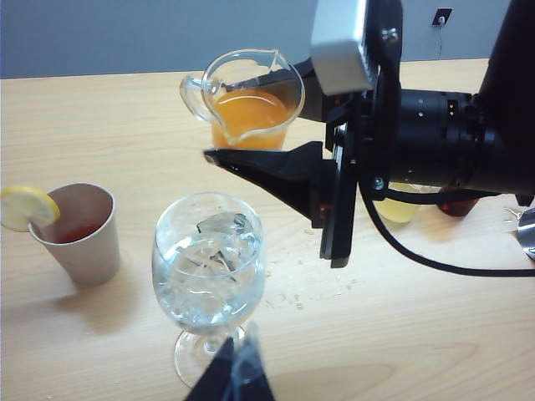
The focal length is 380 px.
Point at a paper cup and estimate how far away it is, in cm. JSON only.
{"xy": [82, 241], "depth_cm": 34.0}
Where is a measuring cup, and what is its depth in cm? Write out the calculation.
Pixel: (247, 93)
Edge pixels: (242, 49), (242, 148)
Size in the image = 148 − 49 = 99 px
Real size ≈ 6.2 cm
Distance from the camera = focal length × real size ÷ size in the image = 380 × 6.2 ÷ 99 = 23.8 cm
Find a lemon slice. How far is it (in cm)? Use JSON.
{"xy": [27, 205], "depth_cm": 33.8}
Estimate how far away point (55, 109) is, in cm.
59.3
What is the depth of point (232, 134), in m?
0.23
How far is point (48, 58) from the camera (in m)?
1.60
